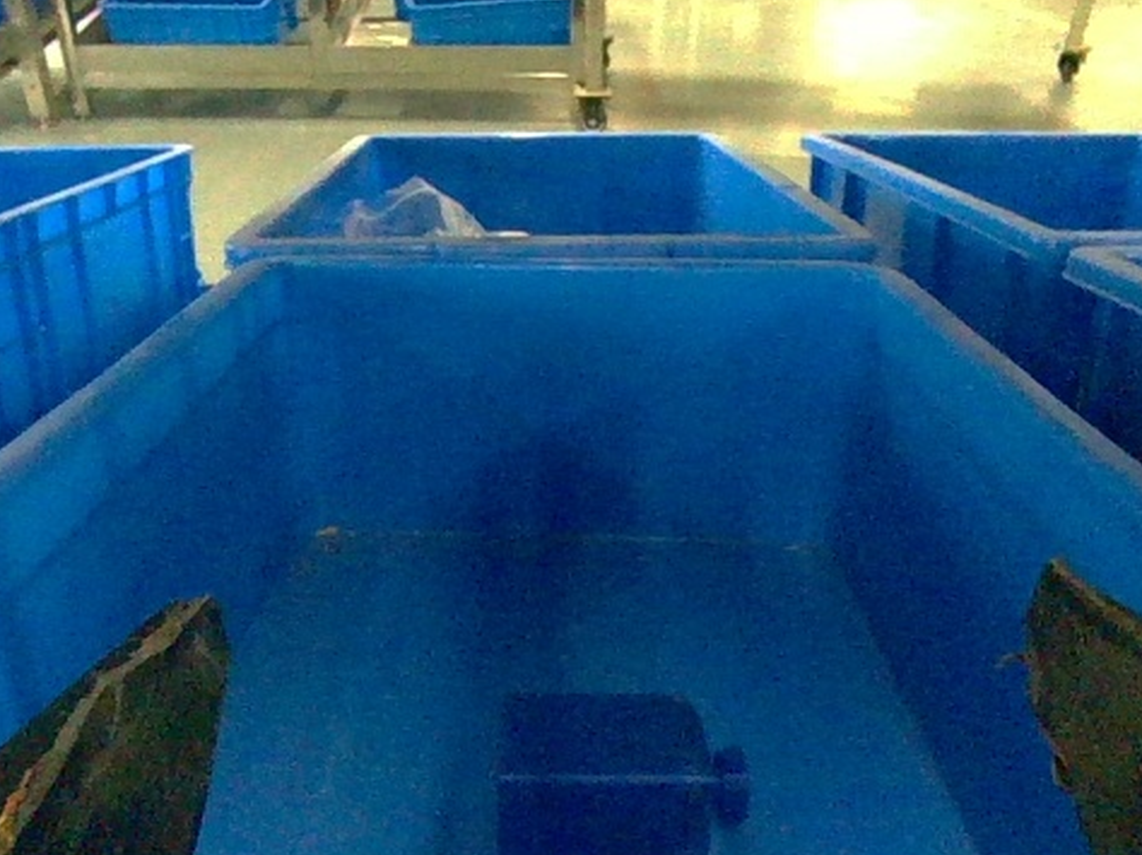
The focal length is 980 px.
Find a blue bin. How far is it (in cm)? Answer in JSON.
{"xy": [589, 193], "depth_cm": 93.1}
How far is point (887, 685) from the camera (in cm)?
41.4
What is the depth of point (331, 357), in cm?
50.4
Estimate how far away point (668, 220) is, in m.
0.927
